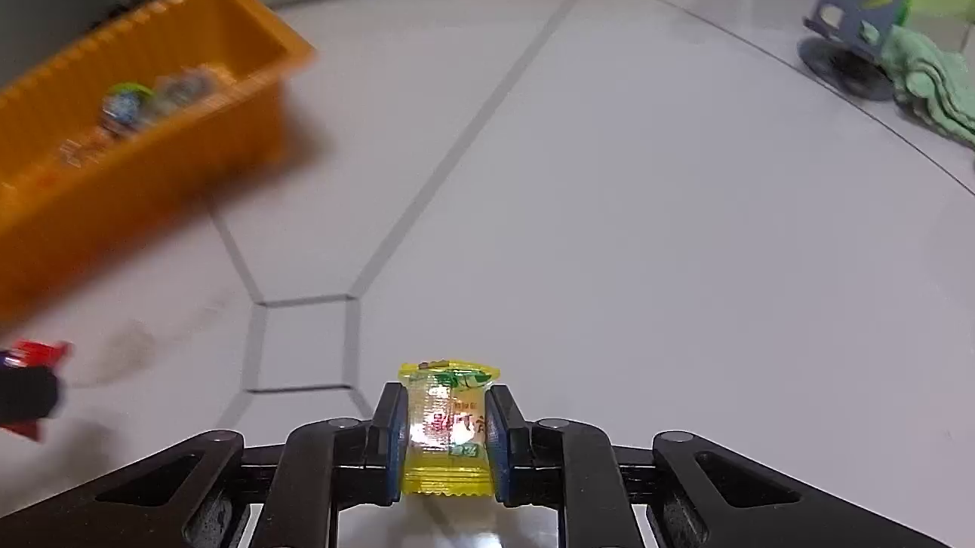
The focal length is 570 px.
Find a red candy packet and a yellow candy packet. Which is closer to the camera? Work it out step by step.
Red candy packet: at (36, 351), depth ~ 16.2 cm
Yellow candy packet: at (449, 429), depth ~ 13.4 cm
Comparison: 13.4 < 16.2
Closer: yellow candy packet
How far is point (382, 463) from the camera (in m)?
0.091
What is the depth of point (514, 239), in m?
0.259
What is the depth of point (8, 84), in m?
1.723
